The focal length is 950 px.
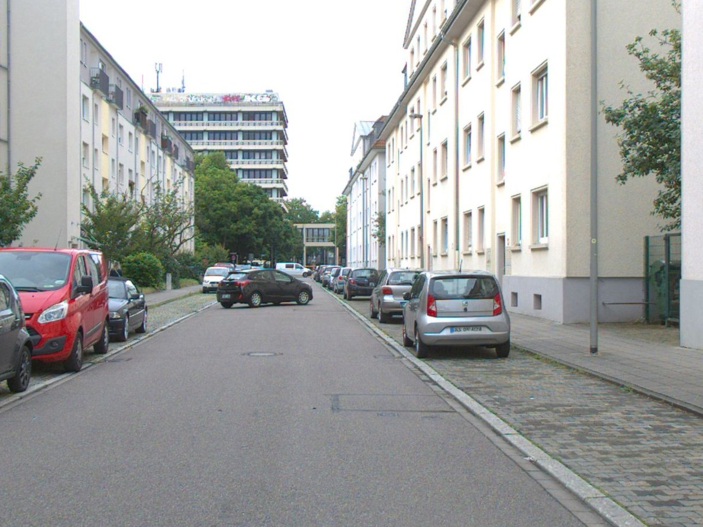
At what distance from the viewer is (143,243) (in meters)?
58.9

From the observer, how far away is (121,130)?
231 ft

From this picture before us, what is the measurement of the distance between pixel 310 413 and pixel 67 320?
20.4 feet

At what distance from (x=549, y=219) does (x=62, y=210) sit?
799 inches

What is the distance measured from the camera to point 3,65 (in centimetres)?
3601

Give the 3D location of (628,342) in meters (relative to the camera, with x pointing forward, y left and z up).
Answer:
(17.26, -5.01, -1.37)

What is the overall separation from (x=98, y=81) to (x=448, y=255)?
3315cm

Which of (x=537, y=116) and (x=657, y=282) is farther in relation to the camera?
(x=537, y=116)

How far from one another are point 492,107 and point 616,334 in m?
13.8

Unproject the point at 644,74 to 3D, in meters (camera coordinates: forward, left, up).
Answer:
(22.80, -6.96, 4.29)

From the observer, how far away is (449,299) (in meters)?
16.2

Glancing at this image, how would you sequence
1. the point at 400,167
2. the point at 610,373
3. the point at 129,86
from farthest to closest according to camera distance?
the point at 129,86, the point at 400,167, the point at 610,373

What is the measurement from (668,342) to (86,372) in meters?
10.3

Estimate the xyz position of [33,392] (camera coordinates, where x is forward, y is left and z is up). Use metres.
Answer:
(12.51, 4.26, -1.64)

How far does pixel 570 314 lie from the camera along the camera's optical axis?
896 inches

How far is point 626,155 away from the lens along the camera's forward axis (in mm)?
19212

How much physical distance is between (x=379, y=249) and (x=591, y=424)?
65.4 m

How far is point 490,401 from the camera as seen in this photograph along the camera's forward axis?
36.3 ft

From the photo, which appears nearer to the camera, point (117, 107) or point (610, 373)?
point (610, 373)

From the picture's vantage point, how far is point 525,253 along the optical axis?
26.7m

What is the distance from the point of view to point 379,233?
7212 centimetres

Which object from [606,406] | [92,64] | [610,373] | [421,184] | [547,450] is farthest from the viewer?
[92,64]

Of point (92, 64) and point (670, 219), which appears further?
point (92, 64)
